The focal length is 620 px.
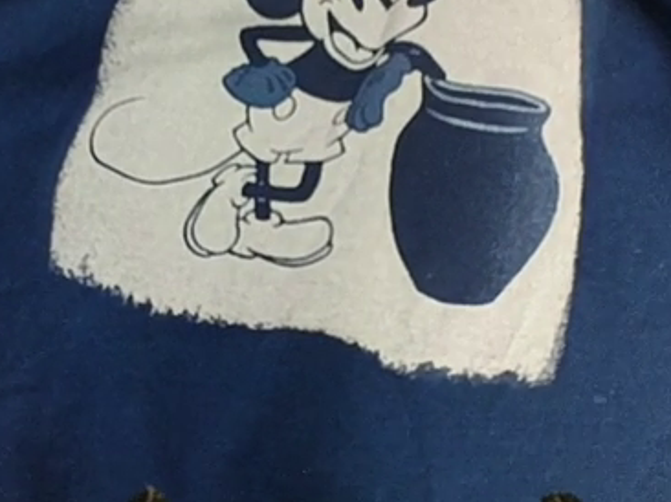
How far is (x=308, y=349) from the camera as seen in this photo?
177mm

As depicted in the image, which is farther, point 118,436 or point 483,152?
point 483,152

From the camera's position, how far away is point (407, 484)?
0.542 ft

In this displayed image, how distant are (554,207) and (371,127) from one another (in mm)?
64

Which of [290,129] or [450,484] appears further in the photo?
[290,129]

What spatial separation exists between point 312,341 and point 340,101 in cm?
7.9

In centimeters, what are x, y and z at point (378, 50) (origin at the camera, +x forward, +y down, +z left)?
(20.3, -6.9, -1.5)

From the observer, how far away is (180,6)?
204 millimetres

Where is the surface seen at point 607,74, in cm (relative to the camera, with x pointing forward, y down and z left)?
(20.0, -6.3, -9.8)

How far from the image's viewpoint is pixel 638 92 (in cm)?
19.8

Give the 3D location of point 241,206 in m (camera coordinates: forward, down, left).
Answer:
(0.190, -0.014, 0.029)

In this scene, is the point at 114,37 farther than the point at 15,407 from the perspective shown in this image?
Yes

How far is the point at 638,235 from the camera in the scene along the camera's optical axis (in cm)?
18.4

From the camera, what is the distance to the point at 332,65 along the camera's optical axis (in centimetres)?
20.3

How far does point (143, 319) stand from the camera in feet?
0.591

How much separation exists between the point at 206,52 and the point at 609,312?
0.159 meters

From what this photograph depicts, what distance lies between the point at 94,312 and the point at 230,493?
68 mm

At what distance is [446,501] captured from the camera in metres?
0.164

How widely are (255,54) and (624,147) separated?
0.131 meters

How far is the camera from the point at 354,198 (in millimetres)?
189

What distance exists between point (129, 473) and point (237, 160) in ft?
0.337
